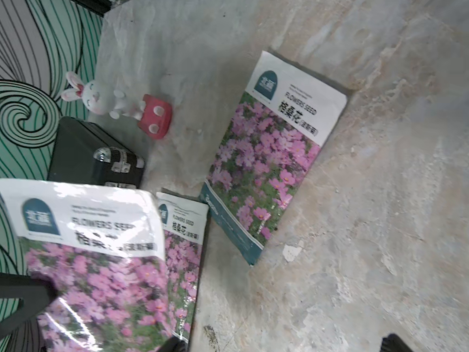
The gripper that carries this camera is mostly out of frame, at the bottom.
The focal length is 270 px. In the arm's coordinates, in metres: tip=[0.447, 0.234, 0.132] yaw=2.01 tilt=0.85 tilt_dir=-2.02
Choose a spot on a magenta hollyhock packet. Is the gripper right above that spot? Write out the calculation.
Magenta hollyhock packet: pixel (288, 110)
Spot straight below the gripper: (379, 295)
Offset right in the image ≈ -0.075 m
Offset up in the image ≈ 0.149 m
Image right, in the arm's axes = (cos(yaw), sin(yaw)) = (cos(2.01), sin(2.01)) = (-0.425, 0.905)
Image up, in the arm's axes = (-sin(yaw), cos(yaw)) = (-0.905, -0.425)
Move = offset right × image right + offset up × image up = -0.075 × (-0.425, 0.905) + 0.149 × (-0.905, -0.425) = (-0.103, -0.131) m
New position = tip + move = (0.447, 0.234) + (-0.103, -0.131) = (0.344, 0.103) m
Length of the move = √((-0.103)² + (-0.131)²) = 0.167 m
Lined up (within 0.02 m)? 0.167 ≥ 0.02, so no
